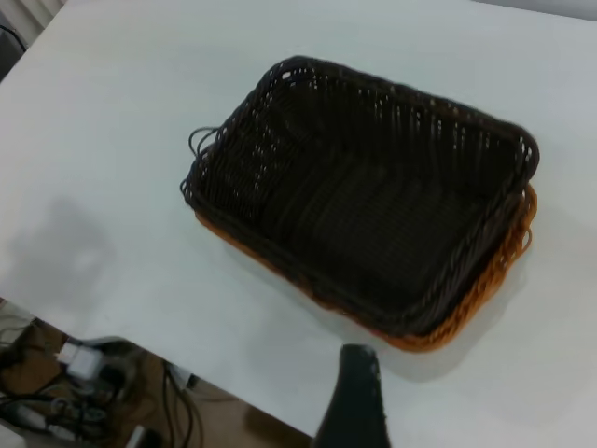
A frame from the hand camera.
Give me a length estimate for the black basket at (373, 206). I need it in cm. 29.8 cm
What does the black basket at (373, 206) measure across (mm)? 209 mm
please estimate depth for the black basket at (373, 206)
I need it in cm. 61.9 cm
